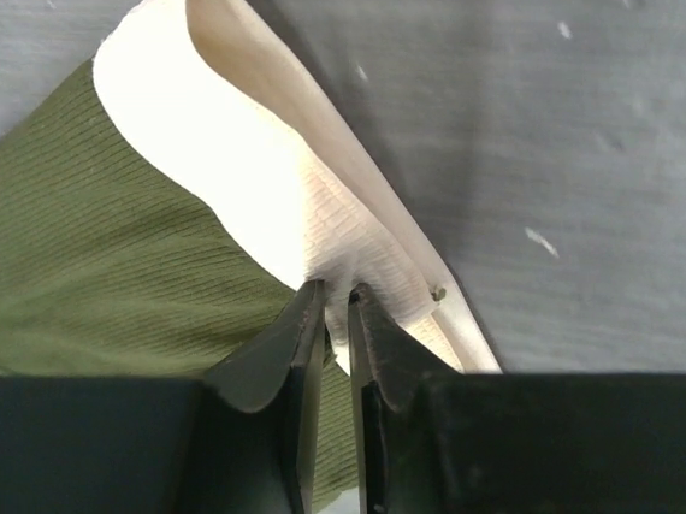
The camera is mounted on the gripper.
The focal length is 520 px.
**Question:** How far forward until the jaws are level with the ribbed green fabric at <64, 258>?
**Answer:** about 1.1 in

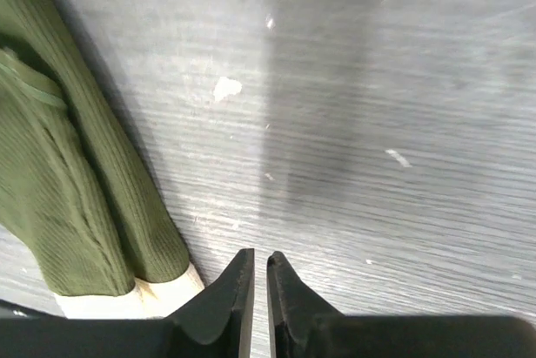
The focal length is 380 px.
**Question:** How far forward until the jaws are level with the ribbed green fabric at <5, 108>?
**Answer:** about 1.7 in

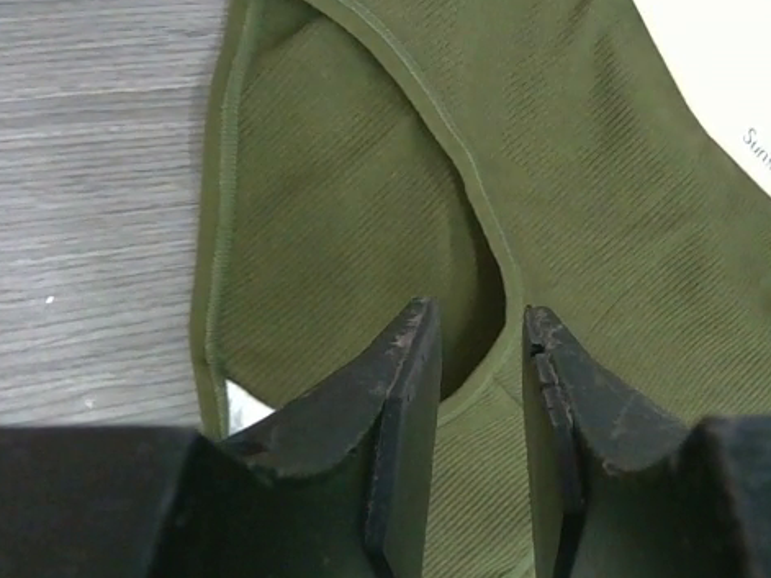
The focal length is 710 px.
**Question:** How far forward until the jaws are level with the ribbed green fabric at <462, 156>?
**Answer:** about 2.8 in

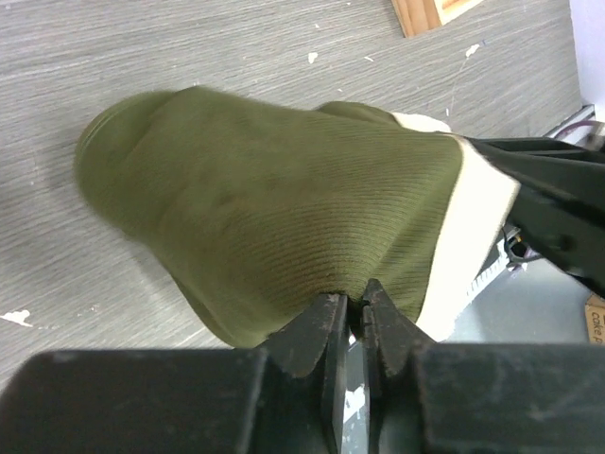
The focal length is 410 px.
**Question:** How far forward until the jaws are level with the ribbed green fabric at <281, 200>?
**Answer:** about 0.7 in

